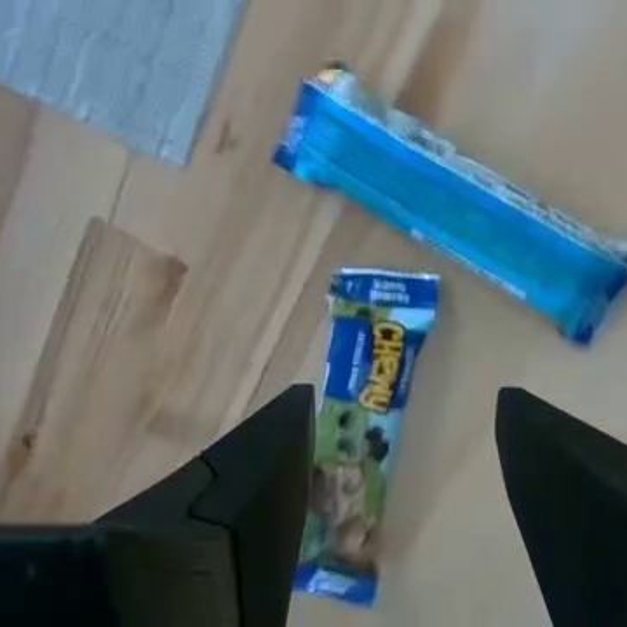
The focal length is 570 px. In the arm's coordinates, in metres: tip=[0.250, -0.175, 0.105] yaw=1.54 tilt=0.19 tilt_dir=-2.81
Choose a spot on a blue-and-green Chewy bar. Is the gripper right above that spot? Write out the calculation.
Blue-and-green Chewy bar: at (363, 418)
Going straight down, the gripper lands at: (410, 327)
Offset right in the picture ≈ -0.018 m
Offset up in the picture ≈ -0.036 m
Picture right, in the arm's axes = (cos(yaw), sin(yaw)) = (cos(1.54), sin(1.54)) = (0.031, 1.000)
Picture up, in the arm's axes = (-sin(yaw), cos(yaw)) = (-1.000, 0.031)
Move = offset right × picture right + offset up × picture up = -0.018 × (0.031, 1.000) + (-0.036) × (-1.000, 0.031) = (0.035, -0.019) m
Target = tip + move = (0.250, -0.175) + (0.035, -0.019) = (0.285, -0.194) m
Length of the move = √(0.035² + (-0.019)²) = 0.040 m
Lined up (within 0.02 m)? 0.040 ≥ 0.02, so no
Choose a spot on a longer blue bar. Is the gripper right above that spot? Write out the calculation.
Longer blue bar: at (464, 199)
Going straight down, the gripper lands at: (410, 327)
Offset right in the picture ≈ 0.017 m
Offset up in the picture ≈ 0.045 m
Picture right, in the arm's axes = (cos(yaw), sin(yaw)) = (cos(1.54), sin(1.54)) = (0.031, 1.000)
Picture up, in the arm's axes = (-sin(yaw), cos(yaw)) = (-1.000, 0.031)
Move = offset right × picture right + offset up × picture up = 0.017 × (0.031, 1.000) + 0.045 × (-1.000, 0.031) = (-0.044, 0.018) m
Target = tip + move = (0.250, -0.175) + (-0.044, 0.018) = (0.206, -0.157) m
Length of the move = √((-0.044)² + 0.018²) = 0.048 m
Lined up (within 0.02 m)? 0.048 ≥ 0.02, so no
